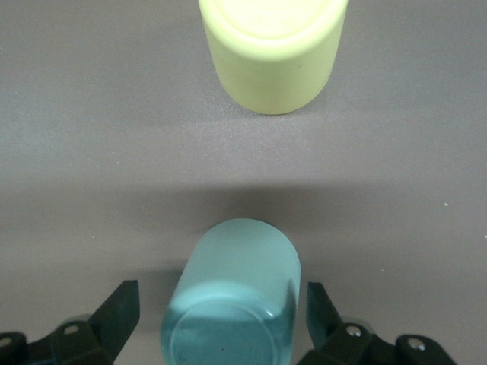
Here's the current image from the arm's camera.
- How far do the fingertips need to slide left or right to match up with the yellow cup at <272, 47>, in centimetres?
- 2.1 centimetres to the right
